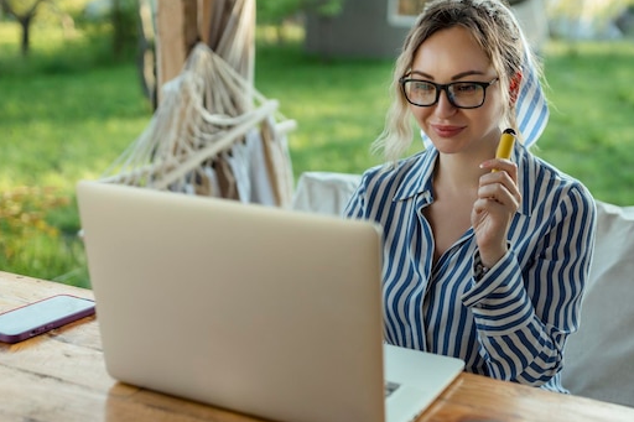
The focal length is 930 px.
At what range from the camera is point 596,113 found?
5386mm

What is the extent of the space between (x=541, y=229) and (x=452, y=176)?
0.20 m

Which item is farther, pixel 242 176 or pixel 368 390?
pixel 242 176

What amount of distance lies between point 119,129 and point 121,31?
1.95 feet

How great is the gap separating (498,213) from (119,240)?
0.59 metres

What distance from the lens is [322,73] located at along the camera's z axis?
19.1 ft

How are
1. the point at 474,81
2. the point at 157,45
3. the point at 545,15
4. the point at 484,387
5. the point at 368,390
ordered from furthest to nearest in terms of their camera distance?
the point at 545,15 → the point at 157,45 → the point at 474,81 → the point at 484,387 → the point at 368,390

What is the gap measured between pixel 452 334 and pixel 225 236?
0.67 metres

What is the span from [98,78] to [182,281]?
15.6 feet

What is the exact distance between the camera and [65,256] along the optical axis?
4642mm

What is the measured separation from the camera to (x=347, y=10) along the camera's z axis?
5693mm

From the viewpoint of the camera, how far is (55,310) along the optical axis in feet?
5.35

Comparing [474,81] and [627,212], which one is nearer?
[474,81]

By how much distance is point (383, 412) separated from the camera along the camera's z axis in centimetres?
114

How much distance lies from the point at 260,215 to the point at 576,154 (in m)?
4.44

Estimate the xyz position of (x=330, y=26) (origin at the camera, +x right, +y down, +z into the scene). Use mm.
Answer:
(81, -1148, 5808)

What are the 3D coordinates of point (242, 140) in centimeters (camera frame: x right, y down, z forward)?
(-25, -24, 316)

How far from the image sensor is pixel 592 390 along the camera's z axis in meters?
1.99

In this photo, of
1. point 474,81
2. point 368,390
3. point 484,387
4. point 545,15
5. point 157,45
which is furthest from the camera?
point 545,15

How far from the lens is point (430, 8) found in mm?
1713

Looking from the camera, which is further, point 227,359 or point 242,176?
point 242,176

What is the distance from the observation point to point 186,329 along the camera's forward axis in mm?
1219

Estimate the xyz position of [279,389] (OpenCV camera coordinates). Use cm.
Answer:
(-5, 23, 119)
